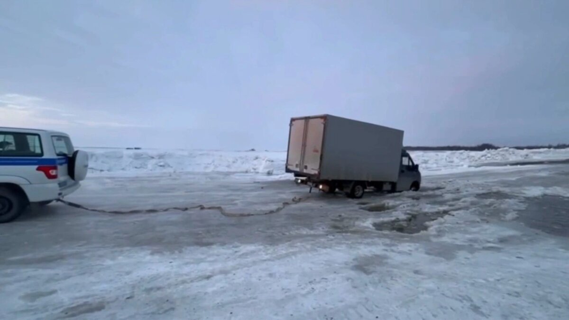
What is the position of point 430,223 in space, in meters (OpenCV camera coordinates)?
(4.19, 1.83, 9.46)

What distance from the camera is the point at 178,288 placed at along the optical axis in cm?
472

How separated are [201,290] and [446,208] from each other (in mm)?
9955

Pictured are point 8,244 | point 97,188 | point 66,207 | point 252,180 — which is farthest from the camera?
point 252,180

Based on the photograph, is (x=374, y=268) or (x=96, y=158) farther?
(x=96, y=158)

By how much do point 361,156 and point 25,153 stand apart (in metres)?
11.8

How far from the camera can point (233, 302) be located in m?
4.30

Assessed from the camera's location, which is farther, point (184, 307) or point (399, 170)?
point (399, 170)

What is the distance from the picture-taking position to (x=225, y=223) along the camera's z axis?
9.02 meters

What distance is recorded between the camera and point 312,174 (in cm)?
1359

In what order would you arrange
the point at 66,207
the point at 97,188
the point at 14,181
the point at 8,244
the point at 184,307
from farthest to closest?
the point at 97,188 > the point at 66,207 > the point at 14,181 > the point at 8,244 > the point at 184,307

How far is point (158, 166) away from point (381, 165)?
19972 mm

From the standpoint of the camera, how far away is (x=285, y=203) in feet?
41.2

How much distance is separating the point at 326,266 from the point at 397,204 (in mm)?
7913

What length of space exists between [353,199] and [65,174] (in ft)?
34.8

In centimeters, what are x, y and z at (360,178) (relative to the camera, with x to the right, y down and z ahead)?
(341, 85, 1473)

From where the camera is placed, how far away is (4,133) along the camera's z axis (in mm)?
8172

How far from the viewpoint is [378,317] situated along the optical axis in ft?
13.0

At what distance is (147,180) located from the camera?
797 inches

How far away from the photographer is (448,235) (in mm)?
8094

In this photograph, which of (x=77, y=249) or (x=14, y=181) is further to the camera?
(x=14, y=181)

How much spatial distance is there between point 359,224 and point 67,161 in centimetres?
853

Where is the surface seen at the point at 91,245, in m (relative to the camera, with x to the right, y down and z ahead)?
(-3.92, 1.75, 6.69)
